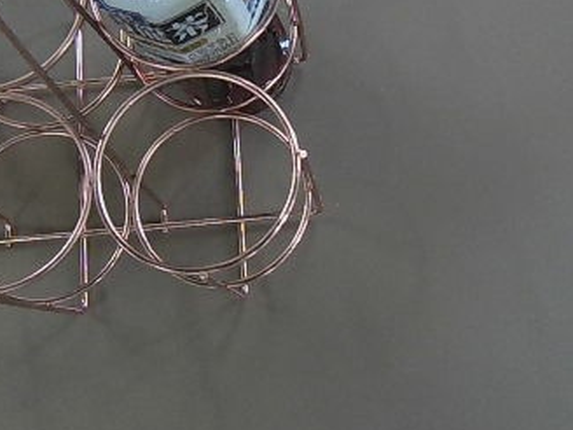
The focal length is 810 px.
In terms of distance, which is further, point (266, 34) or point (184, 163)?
point (184, 163)

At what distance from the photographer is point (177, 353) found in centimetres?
44.2

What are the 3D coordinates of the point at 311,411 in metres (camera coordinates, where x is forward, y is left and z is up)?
(0.429, -0.014, -0.103)

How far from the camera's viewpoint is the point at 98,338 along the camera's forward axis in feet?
1.471

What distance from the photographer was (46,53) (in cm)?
48.5

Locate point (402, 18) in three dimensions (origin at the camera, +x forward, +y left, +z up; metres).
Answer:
(0.465, -0.067, 0.114)

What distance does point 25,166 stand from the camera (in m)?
0.472

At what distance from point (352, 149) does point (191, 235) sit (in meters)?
0.101

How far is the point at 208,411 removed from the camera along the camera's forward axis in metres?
0.435

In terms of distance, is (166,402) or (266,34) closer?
(266,34)

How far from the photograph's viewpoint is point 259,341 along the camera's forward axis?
0.439 metres

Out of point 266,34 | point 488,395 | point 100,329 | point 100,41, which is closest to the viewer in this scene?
point 266,34

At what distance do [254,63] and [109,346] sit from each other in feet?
0.577

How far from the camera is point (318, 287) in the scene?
442mm

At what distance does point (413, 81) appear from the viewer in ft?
1.501

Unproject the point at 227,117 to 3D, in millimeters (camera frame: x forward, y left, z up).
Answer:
(458, 33, 55)

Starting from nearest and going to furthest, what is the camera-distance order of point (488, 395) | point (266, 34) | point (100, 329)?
point (266, 34) → point (488, 395) → point (100, 329)

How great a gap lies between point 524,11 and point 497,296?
16.5 centimetres

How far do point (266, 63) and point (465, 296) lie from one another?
162 mm

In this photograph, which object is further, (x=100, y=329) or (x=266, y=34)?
(x=100, y=329)

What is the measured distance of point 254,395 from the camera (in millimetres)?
434

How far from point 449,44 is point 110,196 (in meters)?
0.211
